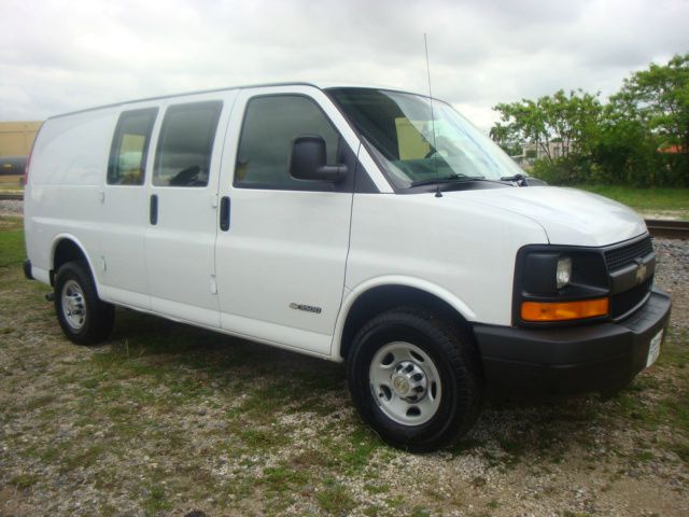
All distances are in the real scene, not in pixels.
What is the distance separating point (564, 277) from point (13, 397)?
3914 millimetres

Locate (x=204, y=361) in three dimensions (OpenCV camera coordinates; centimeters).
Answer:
(-118, 86, 520)

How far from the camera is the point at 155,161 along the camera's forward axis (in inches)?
187

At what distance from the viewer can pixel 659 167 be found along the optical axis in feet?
69.6

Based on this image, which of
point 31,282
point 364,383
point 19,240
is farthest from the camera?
point 19,240

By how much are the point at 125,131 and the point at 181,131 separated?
2.63ft

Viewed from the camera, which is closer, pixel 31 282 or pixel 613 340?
pixel 613 340

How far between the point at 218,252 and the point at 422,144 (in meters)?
1.55

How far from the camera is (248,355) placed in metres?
5.30

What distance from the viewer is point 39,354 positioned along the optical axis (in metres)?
5.48

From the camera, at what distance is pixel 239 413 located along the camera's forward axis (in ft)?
13.6

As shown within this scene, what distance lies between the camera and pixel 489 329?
121 inches

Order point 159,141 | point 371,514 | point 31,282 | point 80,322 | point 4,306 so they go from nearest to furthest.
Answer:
point 371,514
point 159,141
point 80,322
point 4,306
point 31,282

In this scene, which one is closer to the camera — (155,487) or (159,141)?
(155,487)

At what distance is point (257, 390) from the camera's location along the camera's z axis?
4.52 metres

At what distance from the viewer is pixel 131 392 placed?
4559 mm

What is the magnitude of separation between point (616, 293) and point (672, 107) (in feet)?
76.3

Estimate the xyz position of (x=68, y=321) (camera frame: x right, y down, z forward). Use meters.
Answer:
(-2.59, 0.59, 5.80)

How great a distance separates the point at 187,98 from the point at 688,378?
4204mm

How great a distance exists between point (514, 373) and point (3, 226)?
14.7m

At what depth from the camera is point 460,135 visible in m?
4.30

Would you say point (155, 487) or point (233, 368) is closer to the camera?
point (155, 487)

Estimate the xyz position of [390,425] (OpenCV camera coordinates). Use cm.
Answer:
(26, 96, 354)
